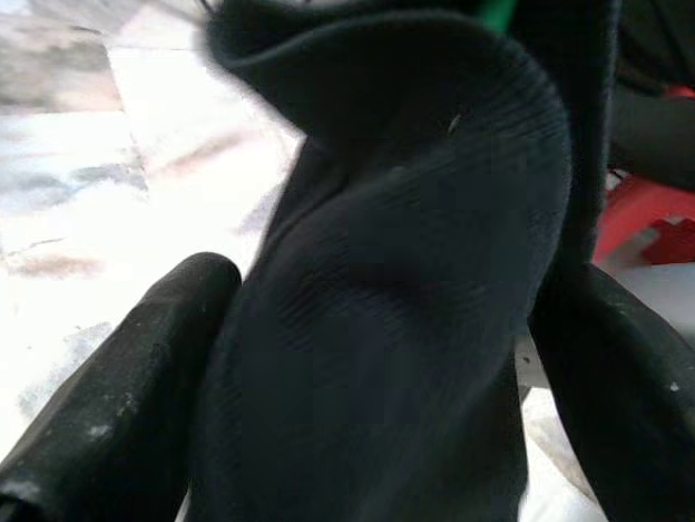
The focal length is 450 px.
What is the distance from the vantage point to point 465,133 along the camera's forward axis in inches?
2.41

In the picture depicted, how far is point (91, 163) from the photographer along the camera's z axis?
0.941 metres

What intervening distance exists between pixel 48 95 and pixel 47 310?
531mm

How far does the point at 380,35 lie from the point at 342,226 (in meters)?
0.027

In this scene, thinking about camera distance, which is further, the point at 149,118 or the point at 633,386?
the point at 149,118

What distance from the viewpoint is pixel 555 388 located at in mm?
85

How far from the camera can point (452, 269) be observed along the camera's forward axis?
0.062 m

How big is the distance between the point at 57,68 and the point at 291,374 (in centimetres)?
128.0

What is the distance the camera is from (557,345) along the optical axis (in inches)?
3.22

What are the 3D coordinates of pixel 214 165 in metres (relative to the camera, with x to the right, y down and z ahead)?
(-0.294, -0.210, 0.996)

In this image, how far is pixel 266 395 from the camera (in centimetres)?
6.1

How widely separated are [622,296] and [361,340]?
1.82 inches

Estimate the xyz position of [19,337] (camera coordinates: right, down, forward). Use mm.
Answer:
(-555, 129, 753)

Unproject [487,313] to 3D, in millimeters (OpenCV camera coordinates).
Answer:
(20, 8, 64)

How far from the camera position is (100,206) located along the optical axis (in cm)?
89.8

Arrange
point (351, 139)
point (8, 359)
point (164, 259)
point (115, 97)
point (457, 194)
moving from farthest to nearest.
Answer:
point (115, 97) → point (164, 259) → point (8, 359) → point (351, 139) → point (457, 194)

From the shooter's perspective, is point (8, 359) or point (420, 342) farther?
point (8, 359)

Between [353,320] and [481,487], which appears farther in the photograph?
[481,487]

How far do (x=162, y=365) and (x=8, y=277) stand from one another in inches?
37.03

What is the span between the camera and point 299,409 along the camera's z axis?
6.1 cm

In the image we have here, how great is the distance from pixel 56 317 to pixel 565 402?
0.892 metres

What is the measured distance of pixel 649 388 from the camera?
6.0cm

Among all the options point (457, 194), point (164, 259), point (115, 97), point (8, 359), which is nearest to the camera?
point (457, 194)
